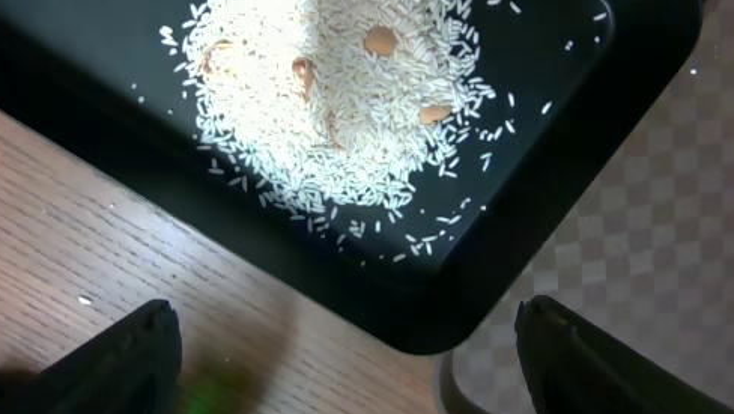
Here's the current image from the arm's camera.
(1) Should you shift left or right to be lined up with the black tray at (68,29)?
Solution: I'd say left.
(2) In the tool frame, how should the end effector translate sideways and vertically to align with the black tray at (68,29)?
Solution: You'd move 11.7 centimetres left and 2.8 centimetres up.
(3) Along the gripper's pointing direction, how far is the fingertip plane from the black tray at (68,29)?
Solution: Around 13.6 centimetres forward.
